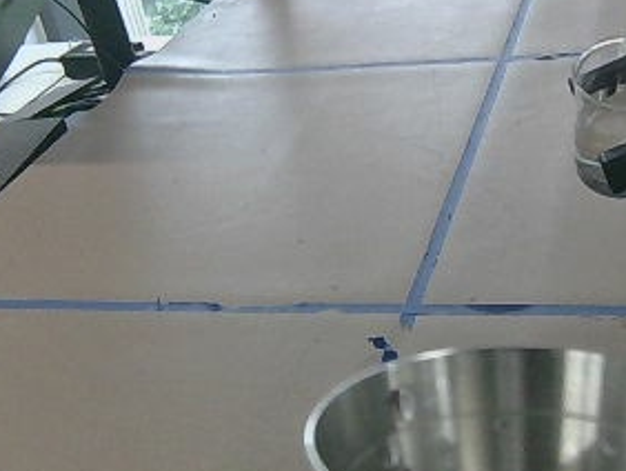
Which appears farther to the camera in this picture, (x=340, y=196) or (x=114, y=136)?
(x=114, y=136)

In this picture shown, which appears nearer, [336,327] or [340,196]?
[336,327]

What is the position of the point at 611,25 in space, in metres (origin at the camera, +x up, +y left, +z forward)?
(0.206, -0.292, 0.985)

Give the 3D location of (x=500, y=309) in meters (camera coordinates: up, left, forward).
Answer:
(-0.046, -0.115, 0.626)

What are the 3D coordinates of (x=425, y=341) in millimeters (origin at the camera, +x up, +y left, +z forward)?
(-63, -67, 616)

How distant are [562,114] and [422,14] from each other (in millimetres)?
324

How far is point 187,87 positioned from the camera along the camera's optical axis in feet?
3.46

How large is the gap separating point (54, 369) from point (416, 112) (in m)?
0.39

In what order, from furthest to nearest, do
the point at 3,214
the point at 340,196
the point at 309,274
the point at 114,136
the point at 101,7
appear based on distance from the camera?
1. the point at 101,7
2. the point at 114,136
3. the point at 3,214
4. the point at 340,196
5. the point at 309,274

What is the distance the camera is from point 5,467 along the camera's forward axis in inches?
23.61

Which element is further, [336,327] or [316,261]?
[316,261]

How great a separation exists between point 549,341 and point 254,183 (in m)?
0.33

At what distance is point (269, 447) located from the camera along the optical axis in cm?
56.4

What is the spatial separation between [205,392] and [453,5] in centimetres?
64.6

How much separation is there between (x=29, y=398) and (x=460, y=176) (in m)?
0.34

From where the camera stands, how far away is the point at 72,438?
23.95 inches

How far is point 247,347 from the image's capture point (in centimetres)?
65.0

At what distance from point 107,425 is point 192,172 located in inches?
12.49

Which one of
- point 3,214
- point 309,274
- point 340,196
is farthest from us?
point 3,214

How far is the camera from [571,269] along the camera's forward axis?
647 millimetres

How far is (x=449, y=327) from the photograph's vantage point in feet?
2.05

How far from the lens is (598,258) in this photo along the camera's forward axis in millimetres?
652

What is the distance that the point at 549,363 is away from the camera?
0.31 metres
